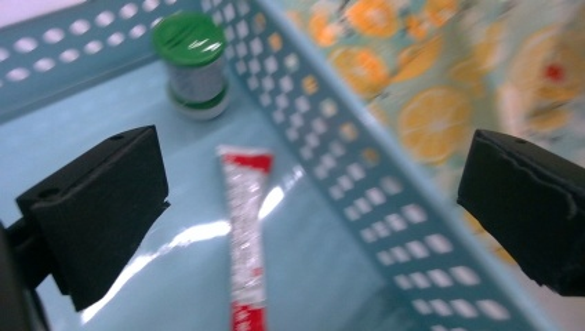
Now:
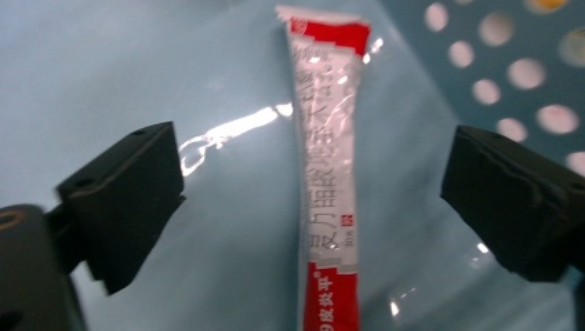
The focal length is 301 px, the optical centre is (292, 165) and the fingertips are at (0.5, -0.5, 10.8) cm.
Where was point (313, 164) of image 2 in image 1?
[235, 237]
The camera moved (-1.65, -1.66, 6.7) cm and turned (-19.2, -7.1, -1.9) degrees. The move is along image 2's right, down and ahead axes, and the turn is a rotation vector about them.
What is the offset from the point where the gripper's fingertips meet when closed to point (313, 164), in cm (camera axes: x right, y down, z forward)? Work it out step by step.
Match in image 1: (235, 237)
Lens distortion: small
Corrected for the turn = (235, 237) rotated by (19.2, 7.1, 1.9) degrees = (273, 133)
Shift in x = 273 − 313 = -40 px
Pixels from centre = 273 − 292 = -19 px
Depth = (focal length × move right − pixels from centre × move ahead) ÷ shift = (301 × (-1.65) − (-19) × 6.7) ÷ (-40) = (-496.65 − (-127.3)) ÷ (-40) = -369.35 ÷ (-40) = 9.2 cm
Right of the camera = (x − centre x) × depth ÷ focal length = (313 − 292) × 9.2 ÷ 301 = 0.6 cm
Down from the camera = (y − centre y) × depth ÷ focal length = (164 − 165) × 9.2 ÷ 301 = 0.0 cm
From the fingertips = (right, down, depth) − fingertips = (0.6, 0.0, 9.2) − (0.5, -0.5, 10.8) = (0.1, 0.5, -1.6) cm
Between the fingers? yes
